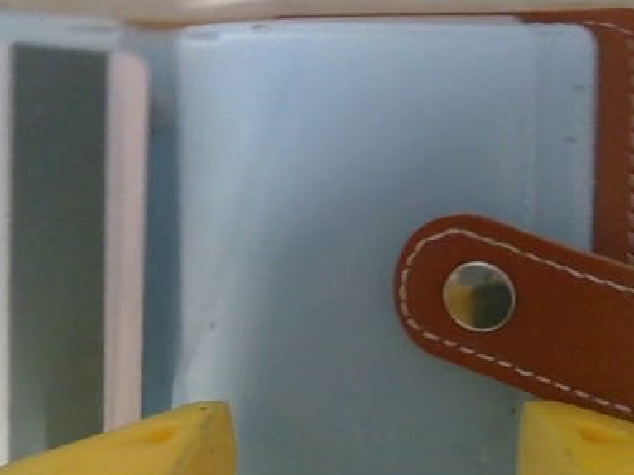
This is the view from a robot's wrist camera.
[request] How far from the camera would you say the surface at (168, 429) is in m?
[reply] 0.085 m.
[request] quick check: the surface at (209, 474) or the surface at (153, 217) closer to cam?
[reply] The surface at (209, 474).
[request] What is the depth value of the surface at (580, 81) in m?
[reply] 0.089 m.
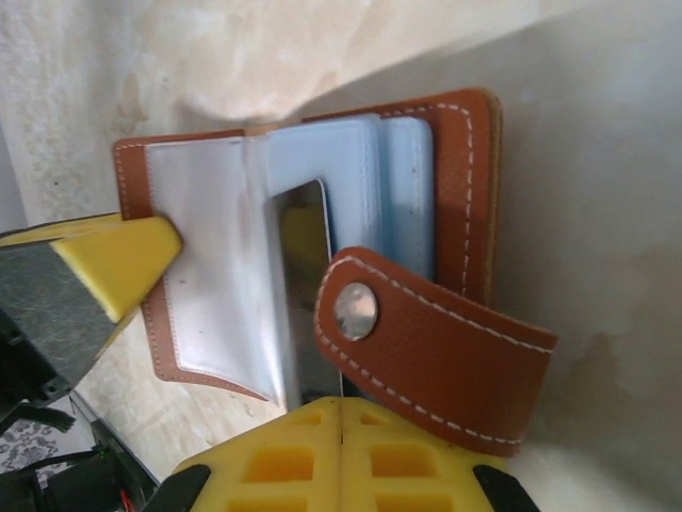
[request] How far from the camera would you say the surface at (147, 82) is in m?
[reply] 0.198 m.
[request] quick check: the surface at (526, 194) or the surface at (18, 51) closer to cam?
[reply] The surface at (526, 194).
[request] What is the depth value of the surface at (593, 428) in m?
[reply] 0.082 m.
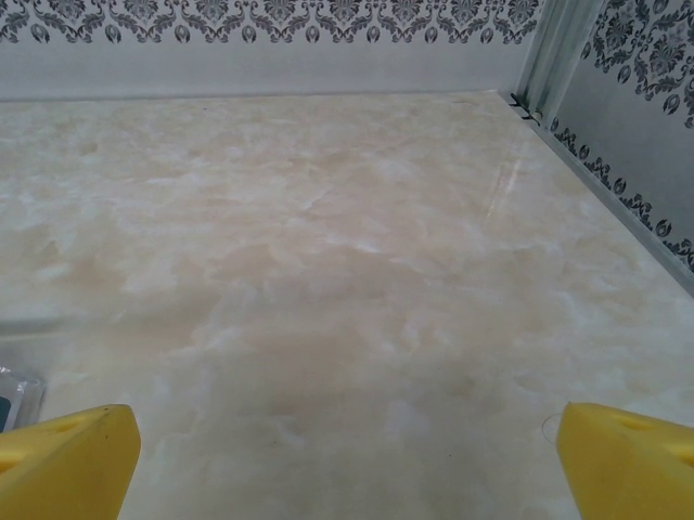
[request] How far from the camera would you say the surface at (644, 301) is in m?
[reply] 0.244 m.
[request] quick check: the surface at (81, 282) or the surface at (247, 477) closer to cam?
[reply] The surface at (247, 477).
[request] What is the depth value of the surface at (261, 228) in m?
[reply] 0.269 m.
